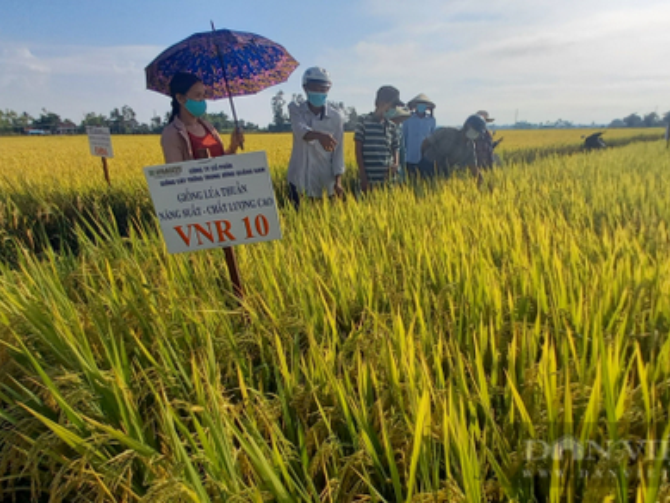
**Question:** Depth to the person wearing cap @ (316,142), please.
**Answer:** About 4.17 metres.

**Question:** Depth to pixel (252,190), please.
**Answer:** About 2.24 metres.

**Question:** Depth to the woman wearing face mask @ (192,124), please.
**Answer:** About 3.27 metres.

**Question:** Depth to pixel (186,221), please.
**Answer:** About 2.22 metres.

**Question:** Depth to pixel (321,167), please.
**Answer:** About 4.27 metres.

